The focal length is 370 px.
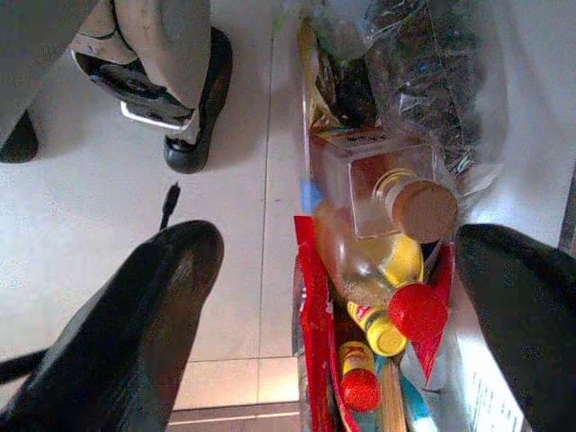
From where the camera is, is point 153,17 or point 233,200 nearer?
point 153,17

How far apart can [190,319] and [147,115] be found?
28.6cm

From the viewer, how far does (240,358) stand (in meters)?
0.75

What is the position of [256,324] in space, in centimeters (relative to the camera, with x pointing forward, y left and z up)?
(72.3, 6.2, -22.3)

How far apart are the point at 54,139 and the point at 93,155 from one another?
0.06 m

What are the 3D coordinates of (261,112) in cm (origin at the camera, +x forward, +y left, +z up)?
(59.1, 4.3, 16.0)

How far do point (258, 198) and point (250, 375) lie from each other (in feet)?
1.29

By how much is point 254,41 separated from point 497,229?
0.55m

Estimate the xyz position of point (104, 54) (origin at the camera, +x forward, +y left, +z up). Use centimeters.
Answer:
(20.5, 10.3, 8.9)

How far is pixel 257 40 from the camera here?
21.97 inches

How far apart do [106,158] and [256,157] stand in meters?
0.24

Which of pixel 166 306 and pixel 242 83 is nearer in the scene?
pixel 166 306

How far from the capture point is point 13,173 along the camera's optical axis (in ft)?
1.89

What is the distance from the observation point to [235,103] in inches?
22.88

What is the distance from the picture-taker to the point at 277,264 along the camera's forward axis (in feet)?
2.22

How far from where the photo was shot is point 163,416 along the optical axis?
0.226 feet

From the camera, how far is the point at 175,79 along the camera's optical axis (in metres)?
0.25

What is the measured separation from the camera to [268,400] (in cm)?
80.1

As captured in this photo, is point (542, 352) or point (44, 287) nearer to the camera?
point (542, 352)

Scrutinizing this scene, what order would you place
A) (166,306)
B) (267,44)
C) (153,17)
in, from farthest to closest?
(267,44) > (153,17) > (166,306)

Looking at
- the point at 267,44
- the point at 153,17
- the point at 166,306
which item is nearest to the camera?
the point at 166,306

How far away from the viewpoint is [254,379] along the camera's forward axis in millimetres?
772

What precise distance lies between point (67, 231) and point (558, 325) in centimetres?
69.5
